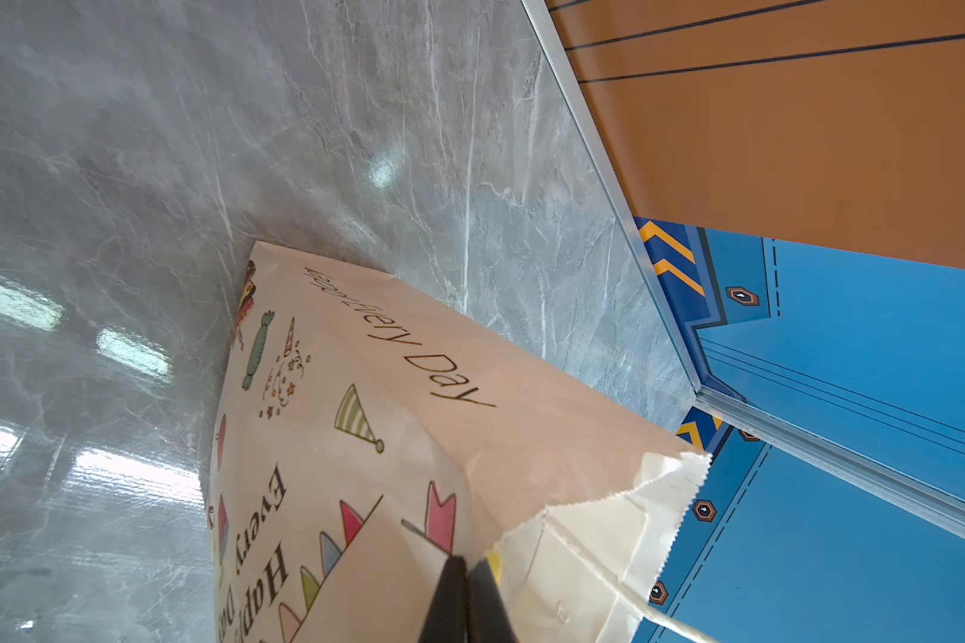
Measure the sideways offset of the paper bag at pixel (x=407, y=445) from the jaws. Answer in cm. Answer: Left: 1.8 centimetres.
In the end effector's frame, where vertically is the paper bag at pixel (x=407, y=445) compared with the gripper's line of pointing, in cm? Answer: Up: 1.1 centimetres.
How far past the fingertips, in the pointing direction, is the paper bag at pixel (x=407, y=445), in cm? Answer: Around 3.1 centimetres.
